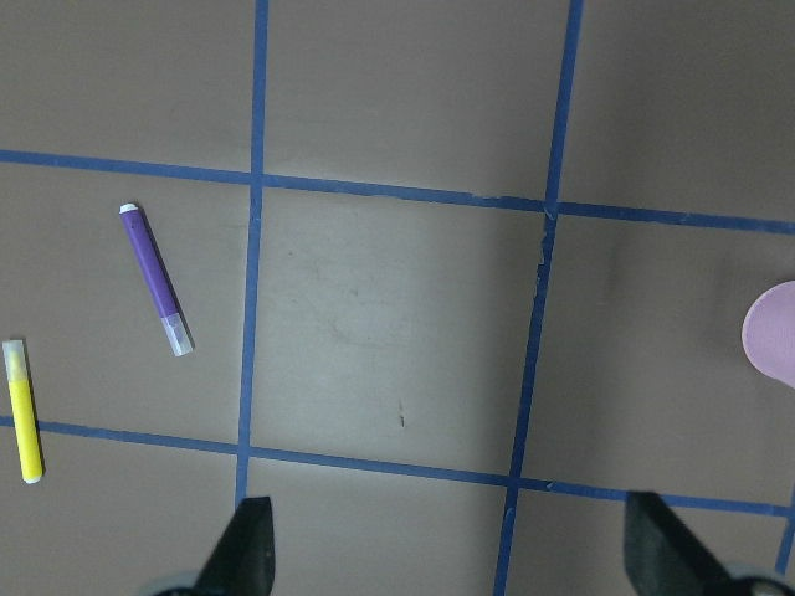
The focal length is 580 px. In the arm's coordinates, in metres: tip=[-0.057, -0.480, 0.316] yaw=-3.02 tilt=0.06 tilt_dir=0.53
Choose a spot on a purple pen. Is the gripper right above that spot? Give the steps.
Purple pen: pixel (133, 222)
Where the gripper would land: (440, 315)
Offset right in the image ≈ -0.251 m
Offset up in the image ≈ 0.082 m
Image right, in the arm's axes = (cos(yaw), sin(yaw)) = (cos(-3.02), sin(-3.02)) = (-0.993, -0.121)
Image up, in the arm's axes = (-sin(yaw), cos(yaw)) = (0.121, -0.993)
Move = offset right * image right + offset up * image up = -0.251 * (-0.993, -0.121) + 0.082 * (0.121, -0.993) = (0.259, -0.051) m
Goal = tip + move = (-0.057, -0.480) + (0.259, -0.051) = (0.202, -0.531) m
Distance to move = sqrt(0.259^2 + (-0.051)^2) = 0.264 m
Lined up (within 0.02 m)? 0.264 >= 0.02, so no
